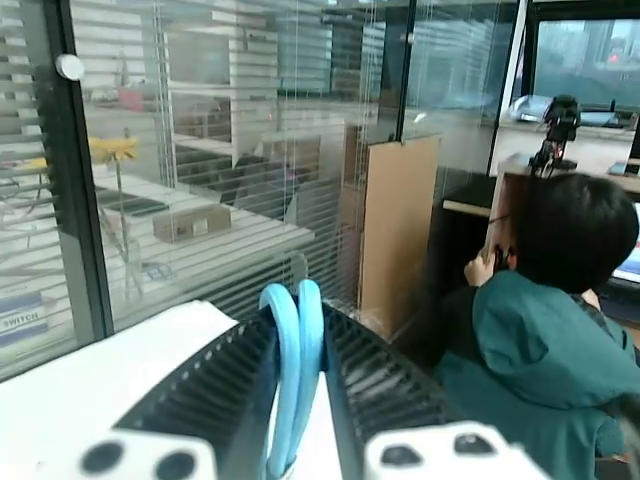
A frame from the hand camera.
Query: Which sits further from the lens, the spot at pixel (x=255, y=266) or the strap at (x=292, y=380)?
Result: I think the spot at pixel (x=255, y=266).
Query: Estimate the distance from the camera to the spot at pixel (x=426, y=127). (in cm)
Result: 157.5 cm or so.
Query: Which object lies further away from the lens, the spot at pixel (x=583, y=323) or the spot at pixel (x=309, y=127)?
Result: The spot at pixel (x=309, y=127) is farther.
